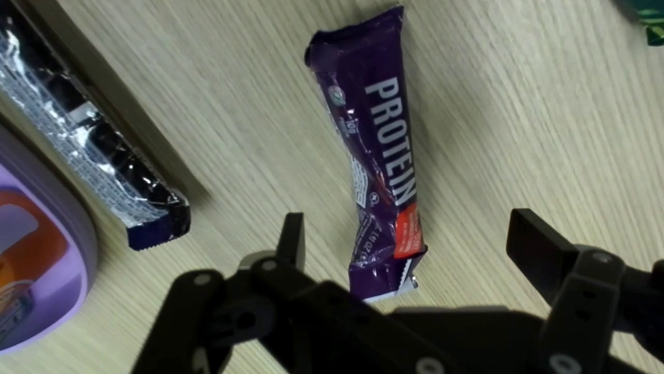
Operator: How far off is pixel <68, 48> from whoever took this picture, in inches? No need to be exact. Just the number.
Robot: 7
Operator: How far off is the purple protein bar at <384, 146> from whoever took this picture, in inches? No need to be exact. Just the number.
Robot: 7
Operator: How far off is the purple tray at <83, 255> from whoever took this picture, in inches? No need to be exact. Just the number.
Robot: 9
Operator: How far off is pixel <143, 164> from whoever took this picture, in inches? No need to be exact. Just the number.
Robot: 8
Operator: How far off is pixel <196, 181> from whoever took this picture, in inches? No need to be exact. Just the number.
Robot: 9
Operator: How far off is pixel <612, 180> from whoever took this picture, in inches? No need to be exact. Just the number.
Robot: 8
